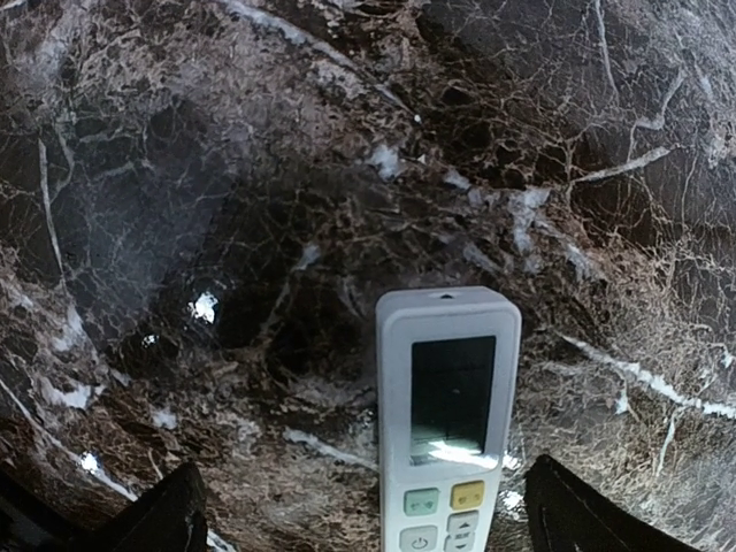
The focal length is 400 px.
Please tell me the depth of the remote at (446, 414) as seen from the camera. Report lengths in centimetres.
9.5 cm
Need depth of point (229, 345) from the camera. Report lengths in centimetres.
10.8 cm
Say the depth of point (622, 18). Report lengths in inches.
3.6 in
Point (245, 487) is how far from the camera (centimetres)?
12.0 cm
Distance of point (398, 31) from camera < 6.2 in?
Yes
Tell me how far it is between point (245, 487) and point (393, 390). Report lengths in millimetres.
71 mm
